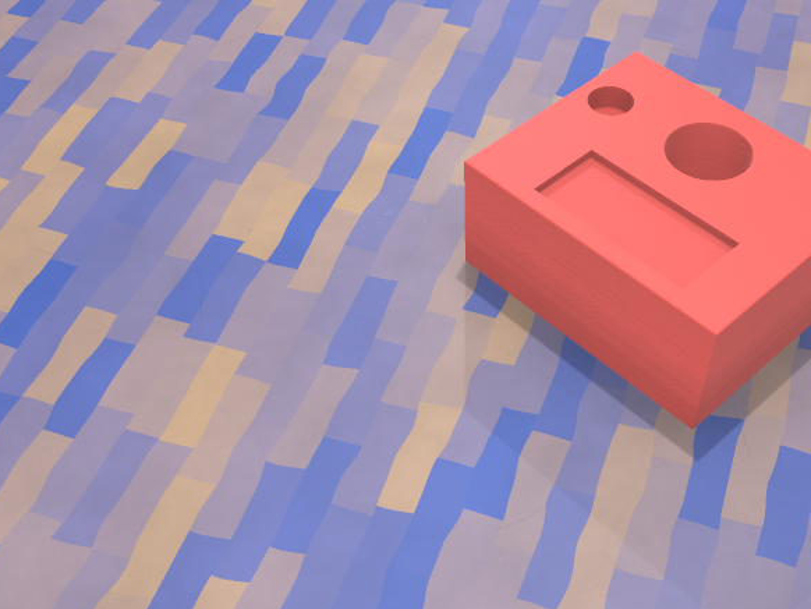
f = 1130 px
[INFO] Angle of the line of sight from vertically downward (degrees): 42
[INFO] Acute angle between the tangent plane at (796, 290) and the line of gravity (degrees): 0
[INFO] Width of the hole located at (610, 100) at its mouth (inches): 1
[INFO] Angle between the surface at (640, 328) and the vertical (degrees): 0
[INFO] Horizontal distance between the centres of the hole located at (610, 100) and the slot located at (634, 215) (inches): 3
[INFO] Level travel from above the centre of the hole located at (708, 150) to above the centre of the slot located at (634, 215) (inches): 2
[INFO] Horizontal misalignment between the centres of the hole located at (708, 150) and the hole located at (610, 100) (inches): 2
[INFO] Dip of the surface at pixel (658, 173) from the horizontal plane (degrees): 0
